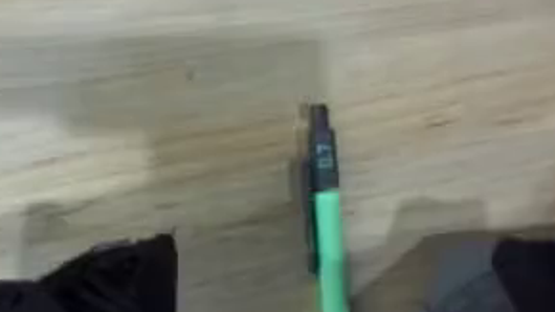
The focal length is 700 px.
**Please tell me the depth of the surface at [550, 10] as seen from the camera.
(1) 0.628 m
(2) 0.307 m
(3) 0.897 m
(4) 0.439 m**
2

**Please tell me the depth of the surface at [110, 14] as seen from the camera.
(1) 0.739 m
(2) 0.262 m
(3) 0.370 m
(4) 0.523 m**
2

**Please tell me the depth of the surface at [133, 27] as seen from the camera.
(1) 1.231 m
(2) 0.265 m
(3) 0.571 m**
2

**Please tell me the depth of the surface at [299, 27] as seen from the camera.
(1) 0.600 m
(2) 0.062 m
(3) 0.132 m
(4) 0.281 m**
4

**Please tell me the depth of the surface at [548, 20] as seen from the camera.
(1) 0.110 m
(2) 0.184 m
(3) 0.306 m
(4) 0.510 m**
3

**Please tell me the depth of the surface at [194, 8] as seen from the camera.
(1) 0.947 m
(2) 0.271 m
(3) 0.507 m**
2

